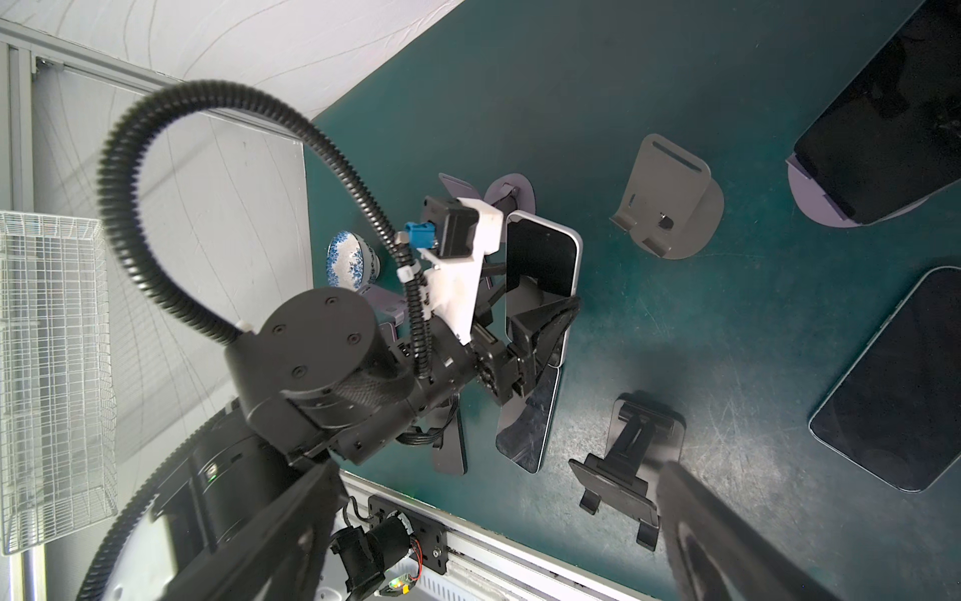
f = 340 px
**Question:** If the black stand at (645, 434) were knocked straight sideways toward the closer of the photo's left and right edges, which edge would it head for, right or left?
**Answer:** right

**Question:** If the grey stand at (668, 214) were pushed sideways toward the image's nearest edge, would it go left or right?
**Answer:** right

